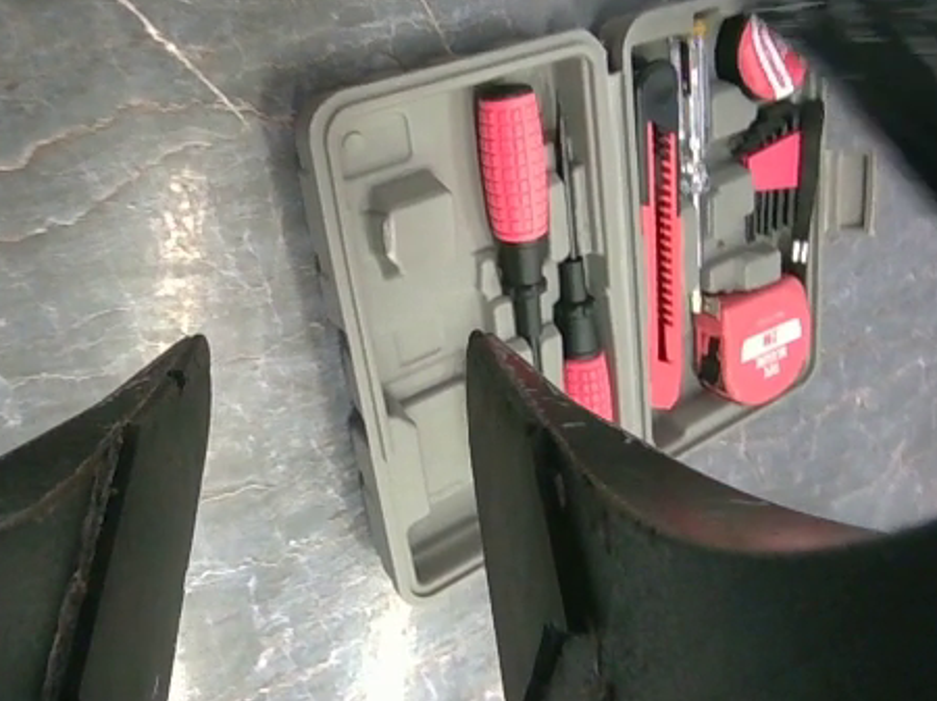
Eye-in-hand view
Gripper aimed at the red-handled screwdriver seen at (513,159), within 5 cm?

nope

Does reaching the case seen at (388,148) mean moving the hand left or right?

Compared with the jaws, the case is off to the right.

What is the remaining forward travel for the fingers to reach the red-handled screwdriver seen at (513,159) (cm)? No need to be exact.

The forward offset of the red-handled screwdriver seen at (513,159) from the gripper's fingertips along the gripper's axis is 13 cm.

How much further along its pointing direction must the tool tip go to reach the level of the case (cm)? No need to be exact.

In the gripper's forward direction, the gap from the tips to the case measures 13 cm.

